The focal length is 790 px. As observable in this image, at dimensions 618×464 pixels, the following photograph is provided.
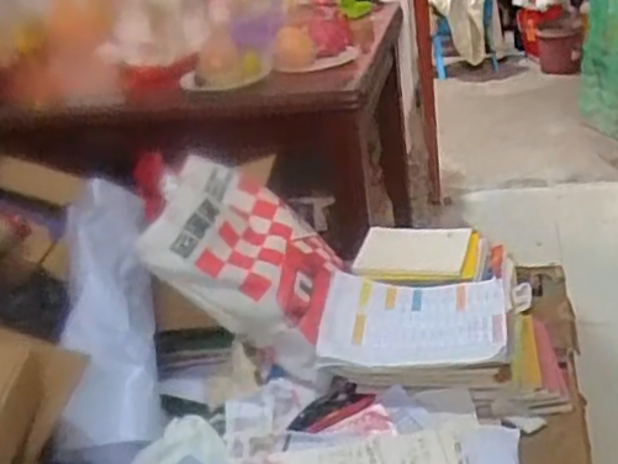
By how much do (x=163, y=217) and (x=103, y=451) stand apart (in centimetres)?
41.4

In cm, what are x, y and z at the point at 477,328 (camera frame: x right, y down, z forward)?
(27.6, 15.8, 127.4)

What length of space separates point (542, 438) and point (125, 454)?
63.2 cm

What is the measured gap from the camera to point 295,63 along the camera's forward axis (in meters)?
2.066

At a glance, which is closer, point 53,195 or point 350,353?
point 350,353

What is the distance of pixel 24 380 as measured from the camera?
3.825ft

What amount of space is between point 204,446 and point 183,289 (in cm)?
26.4

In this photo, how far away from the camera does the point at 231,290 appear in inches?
52.10

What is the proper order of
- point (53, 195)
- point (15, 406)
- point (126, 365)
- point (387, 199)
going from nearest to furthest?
point (15, 406) < point (126, 365) < point (53, 195) < point (387, 199)

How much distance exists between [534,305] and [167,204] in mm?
695

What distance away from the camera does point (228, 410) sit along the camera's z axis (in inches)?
50.37

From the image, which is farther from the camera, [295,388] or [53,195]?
[53,195]

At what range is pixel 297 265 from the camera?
1.389 meters

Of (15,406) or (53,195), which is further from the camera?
(53,195)

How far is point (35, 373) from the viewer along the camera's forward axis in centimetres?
117.4

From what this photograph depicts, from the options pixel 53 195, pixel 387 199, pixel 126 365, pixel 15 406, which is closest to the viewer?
pixel 15 406

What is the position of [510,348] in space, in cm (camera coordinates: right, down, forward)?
(31.7, 18.4, 122.9)

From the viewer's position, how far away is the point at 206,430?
1239 millimetres

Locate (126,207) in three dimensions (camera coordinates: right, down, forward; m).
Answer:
(-0.332, -0.044, 1.469)

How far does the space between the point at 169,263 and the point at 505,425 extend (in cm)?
60.0

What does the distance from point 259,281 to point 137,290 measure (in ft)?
0.696

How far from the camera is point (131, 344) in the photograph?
4.394 ft

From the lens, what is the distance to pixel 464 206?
2.924 m
